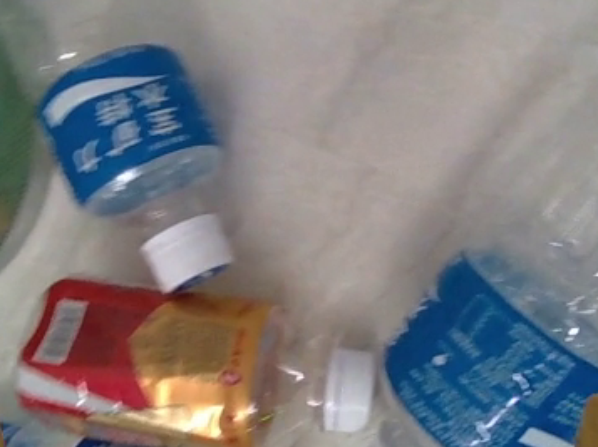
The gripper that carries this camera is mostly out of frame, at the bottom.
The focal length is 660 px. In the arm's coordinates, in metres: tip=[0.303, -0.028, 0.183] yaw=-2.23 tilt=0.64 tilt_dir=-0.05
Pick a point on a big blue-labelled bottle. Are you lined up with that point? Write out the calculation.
Big blue-labelled bottle: at (536, 345)
Spot straight below the gripper: (433, 321)
Offset right in the picture ≈ 0.029 m
Offset up in the picture ≈ -0.004 m
Picture right, in the arm's axes = (cos(yaw), sin(yaw)) = (cos(-2.23), sin(-2.23)) = (-0.612, -0.790)
Picture up, in the arm's axes = (-sin(yaw), cos(yaw)) = (0.790, -0.612)
Move = offset right × picture right + offset up × picture up = 0.029 × (-0.612, -0.790) + (-0.004) × (0.790, -0.612) = (-0.021, -0.020) m
Goal = tip + move = (0.303, -0.028) + (-0.021, -0.020) = (0.282, -0.048) m
Length of the move = √((-0.021)² + (-0.020)²) = 0.029 m
Lined up (within 0.02 m)? 0.029 ≥ 0.02, so no
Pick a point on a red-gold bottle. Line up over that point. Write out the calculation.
Red-gold bottle: at (153, 362)
Spot straight below the gripper: (433, 321)
Offset right in the picture ≈ -0.099 m
Offset up in the picture ≈ -0.020 m
Picture right, in the arm's axes = (cos(yaw), sin(yaw)) = (cos(-2.23), sin(-2.23)) = (-0.612, -0.790)
Picture up, in the arm's axes = (-sin(yaw), cos(yaw)) = (0.790, -0.612)
Move = offset right × picture right + offset up × picture up = -0.099 × (-0.612, -0.790) + (-0.020) × (0.790, -0.612) = (0.045, 0.090) m
Goal = tip + move = (0.303, -0.028) + (0.045, 0.090) = (0.348, 0.062) m
Length of the move = √(0.045² + 0.090²) = 0.101 m
Lined up before the move (within 0.02 m)? 0.101 ≥ 0.02, so no
